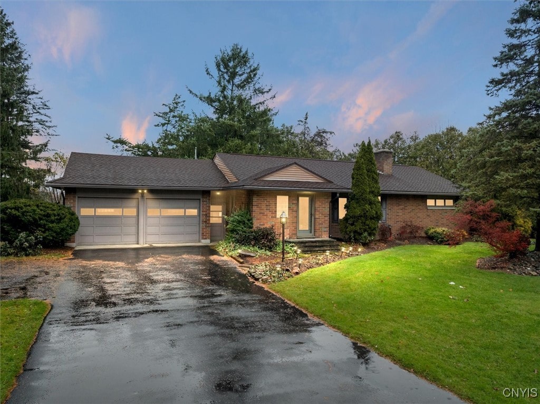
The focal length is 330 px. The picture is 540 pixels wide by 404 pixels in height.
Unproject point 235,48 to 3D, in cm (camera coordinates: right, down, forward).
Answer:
(-366, -1625, 3544)

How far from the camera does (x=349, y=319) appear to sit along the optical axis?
19.9 ft

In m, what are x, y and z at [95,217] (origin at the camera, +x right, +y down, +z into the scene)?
(-7.93, 0.71, 15.20)

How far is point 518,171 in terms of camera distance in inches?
391

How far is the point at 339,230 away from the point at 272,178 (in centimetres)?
432

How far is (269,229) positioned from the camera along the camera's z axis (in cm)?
1391

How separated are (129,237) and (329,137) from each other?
3768 centimetres

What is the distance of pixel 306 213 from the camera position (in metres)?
15.8

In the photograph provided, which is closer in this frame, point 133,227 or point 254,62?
point 133,227

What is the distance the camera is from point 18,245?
40.2 ft

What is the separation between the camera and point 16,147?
71.6 ft

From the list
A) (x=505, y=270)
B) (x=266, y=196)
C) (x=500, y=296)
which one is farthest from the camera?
(x=266, y=196)

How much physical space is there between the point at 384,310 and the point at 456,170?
34.8 ft

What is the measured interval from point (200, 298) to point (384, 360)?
4.22 meters

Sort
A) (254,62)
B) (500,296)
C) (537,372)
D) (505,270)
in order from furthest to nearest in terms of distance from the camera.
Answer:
(254,62) → (505,270) → (500,296) → (537,372)

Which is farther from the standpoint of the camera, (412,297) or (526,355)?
(412,297)

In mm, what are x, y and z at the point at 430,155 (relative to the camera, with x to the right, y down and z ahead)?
(17165, -4932, 35719)

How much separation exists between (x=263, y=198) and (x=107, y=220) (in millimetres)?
7319

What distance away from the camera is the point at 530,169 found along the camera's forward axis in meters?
9.66

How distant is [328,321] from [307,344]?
1.15m

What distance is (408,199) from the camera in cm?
1848

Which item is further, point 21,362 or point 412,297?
point 412,297

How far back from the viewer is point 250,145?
31.3 m
